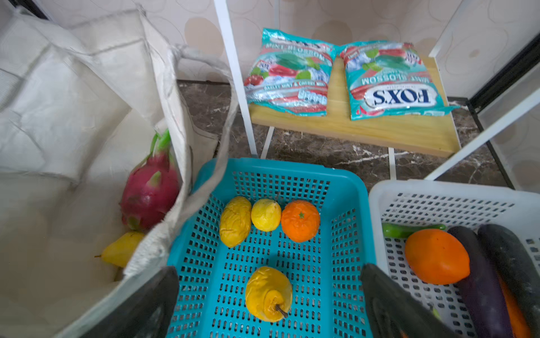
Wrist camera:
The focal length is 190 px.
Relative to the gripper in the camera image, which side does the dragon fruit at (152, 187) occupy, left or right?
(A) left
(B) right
A
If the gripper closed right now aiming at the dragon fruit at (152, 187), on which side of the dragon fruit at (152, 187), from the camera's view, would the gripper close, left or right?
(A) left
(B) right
B
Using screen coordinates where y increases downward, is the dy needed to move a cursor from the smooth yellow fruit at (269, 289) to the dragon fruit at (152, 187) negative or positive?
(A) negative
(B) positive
A
